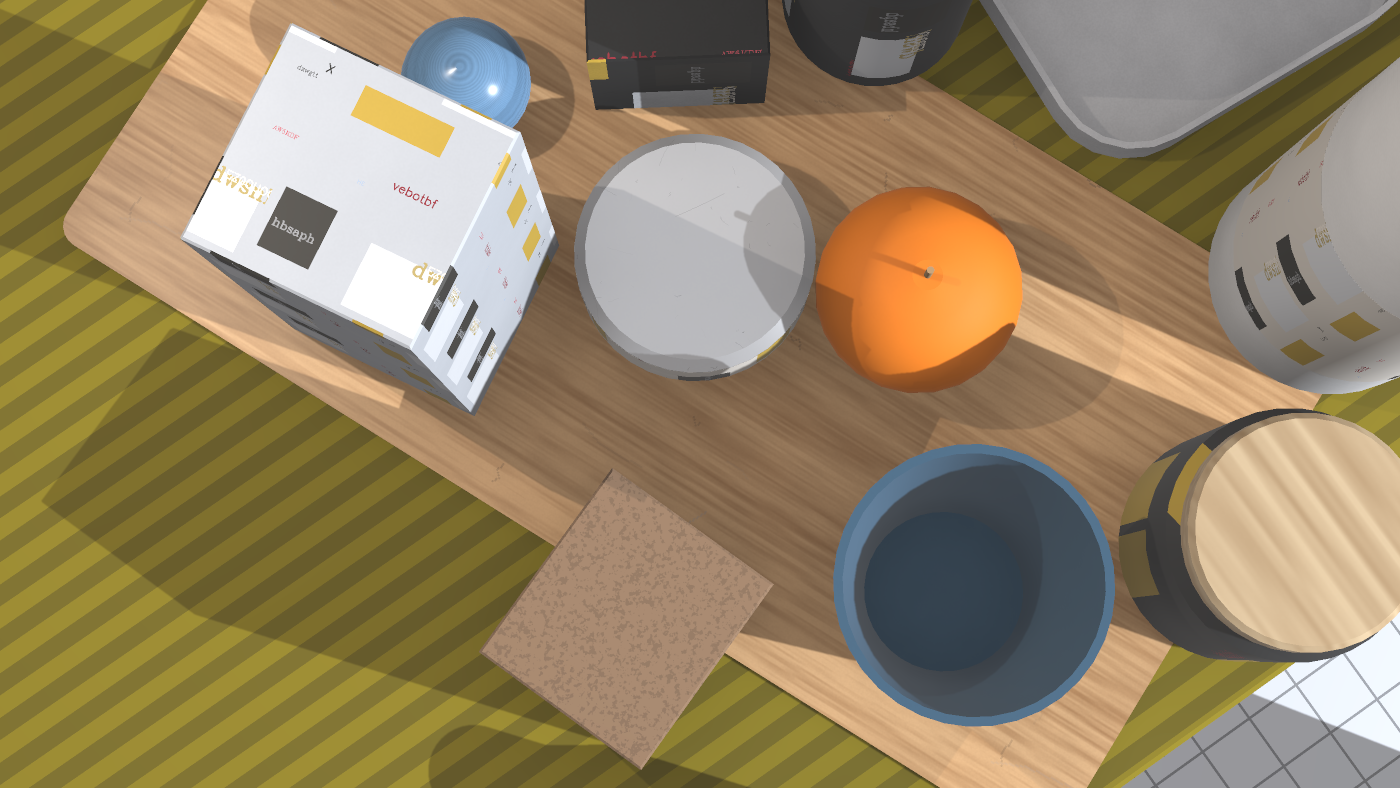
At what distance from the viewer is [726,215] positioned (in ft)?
2.689

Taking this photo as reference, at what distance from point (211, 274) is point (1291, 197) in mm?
383

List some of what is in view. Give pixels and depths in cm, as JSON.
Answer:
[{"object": "box", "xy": [626, 618], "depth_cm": 74.2}]

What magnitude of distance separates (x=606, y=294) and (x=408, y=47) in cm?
12.8

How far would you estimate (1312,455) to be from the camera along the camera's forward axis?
2.411ft

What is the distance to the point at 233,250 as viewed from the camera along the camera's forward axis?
2.168 feet

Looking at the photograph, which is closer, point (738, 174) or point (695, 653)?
point (695, 653)

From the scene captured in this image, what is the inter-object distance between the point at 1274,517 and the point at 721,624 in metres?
0.177

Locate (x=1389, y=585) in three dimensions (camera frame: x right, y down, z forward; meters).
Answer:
(0.215, 0.060, 0.731)

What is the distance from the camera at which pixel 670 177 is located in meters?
0.821

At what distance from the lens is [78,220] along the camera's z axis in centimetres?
85.5

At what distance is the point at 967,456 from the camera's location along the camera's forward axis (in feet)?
2.470

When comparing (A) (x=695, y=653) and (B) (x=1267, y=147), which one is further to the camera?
(B) (x=1267, y=147)

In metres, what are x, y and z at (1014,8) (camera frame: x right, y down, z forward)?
(0.116, -0.142, 0.863)

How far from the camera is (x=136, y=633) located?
2.760 feet

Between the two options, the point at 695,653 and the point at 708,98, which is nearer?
the point at 695,653

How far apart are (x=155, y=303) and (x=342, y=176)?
21.6 cm

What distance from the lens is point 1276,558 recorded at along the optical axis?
0.731m
